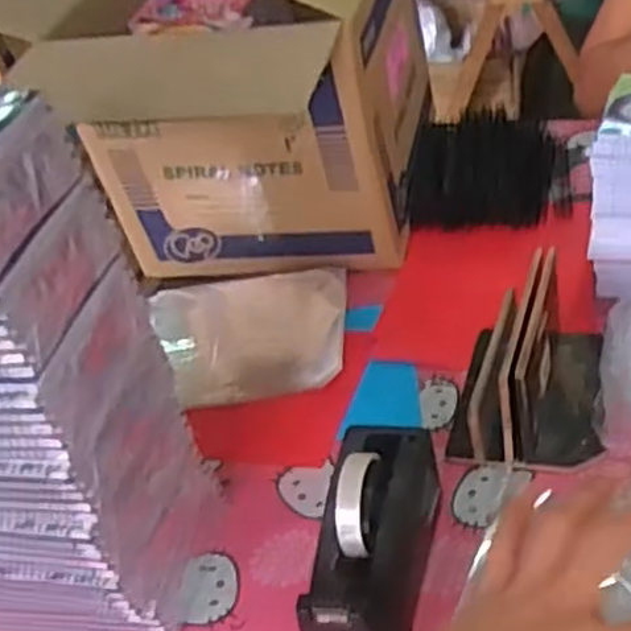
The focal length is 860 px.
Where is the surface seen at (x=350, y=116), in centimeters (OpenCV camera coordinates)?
(4.4, -21.0, 100.3)

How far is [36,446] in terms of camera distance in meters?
0.608

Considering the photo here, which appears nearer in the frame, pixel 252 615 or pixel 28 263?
pixel 28 263

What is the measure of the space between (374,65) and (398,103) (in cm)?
13.0

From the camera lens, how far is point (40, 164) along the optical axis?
24.31 inches

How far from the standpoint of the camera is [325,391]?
96.1 centimetres

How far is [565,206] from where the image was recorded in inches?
46.22

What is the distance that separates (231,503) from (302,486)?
7.0 centimetres

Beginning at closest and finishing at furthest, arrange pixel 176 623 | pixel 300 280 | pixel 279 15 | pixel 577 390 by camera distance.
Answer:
pixel 176 623 → pixel 577 390 → pixel 300 280 → pixel 279 15

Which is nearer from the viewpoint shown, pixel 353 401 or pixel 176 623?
pixel 176 623

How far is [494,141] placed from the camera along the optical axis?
1208mm

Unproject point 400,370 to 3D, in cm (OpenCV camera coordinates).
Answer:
(9.5, 6.1, 96.7)

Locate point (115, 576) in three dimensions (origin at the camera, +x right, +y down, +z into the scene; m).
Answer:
(-0.150, 0.198, 0.666)

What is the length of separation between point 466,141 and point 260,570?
0.702m

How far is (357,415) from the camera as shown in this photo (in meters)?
0.907

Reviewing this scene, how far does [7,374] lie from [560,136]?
3.068ft

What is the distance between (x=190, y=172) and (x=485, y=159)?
0.379 meters

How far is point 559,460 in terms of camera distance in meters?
0.797

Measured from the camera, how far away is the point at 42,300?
1.970 ft

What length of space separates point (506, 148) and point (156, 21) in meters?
0.483

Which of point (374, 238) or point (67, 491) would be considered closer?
point (67, 491)

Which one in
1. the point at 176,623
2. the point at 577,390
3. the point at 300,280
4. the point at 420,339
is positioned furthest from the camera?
the point at 300,280

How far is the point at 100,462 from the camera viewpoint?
2.120ft
